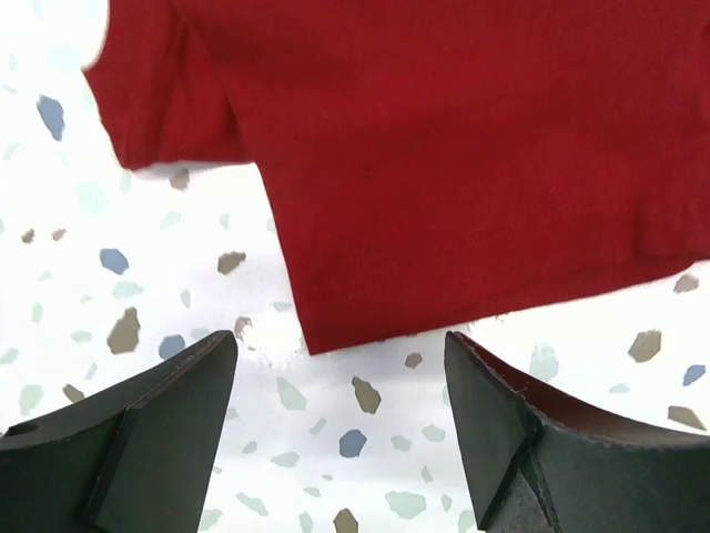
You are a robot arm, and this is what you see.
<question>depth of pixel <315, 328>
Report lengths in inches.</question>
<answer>Close to 7.9 inches.</answer>
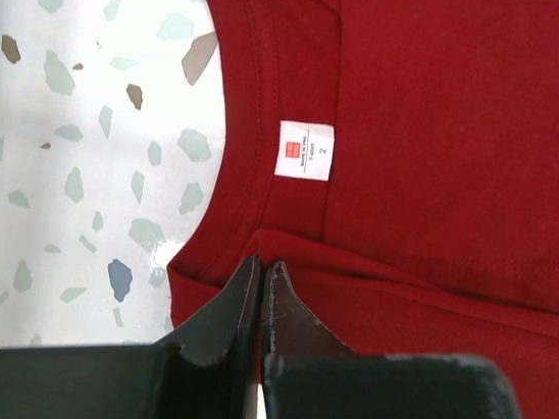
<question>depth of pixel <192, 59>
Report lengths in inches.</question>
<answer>Close to 7.3 inches.</answer>
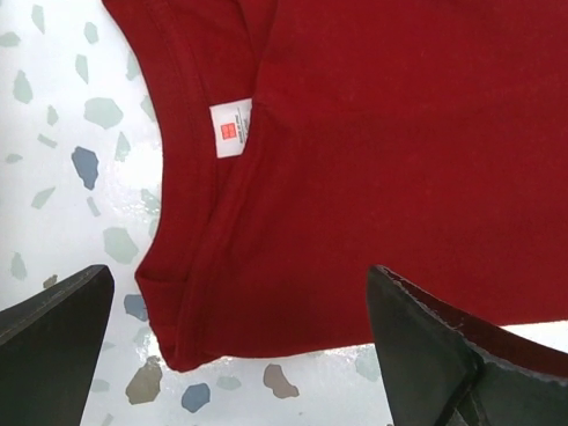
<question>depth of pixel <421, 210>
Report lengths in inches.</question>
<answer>Close to 8.2 inches.</answer>
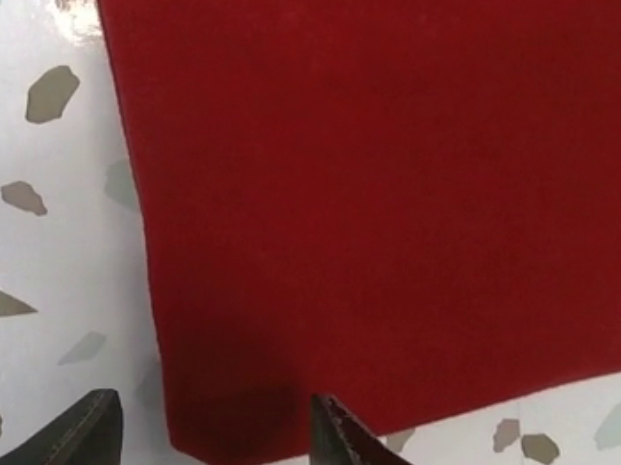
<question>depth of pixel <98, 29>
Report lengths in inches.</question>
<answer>Close to 5.8 inches.</answer>
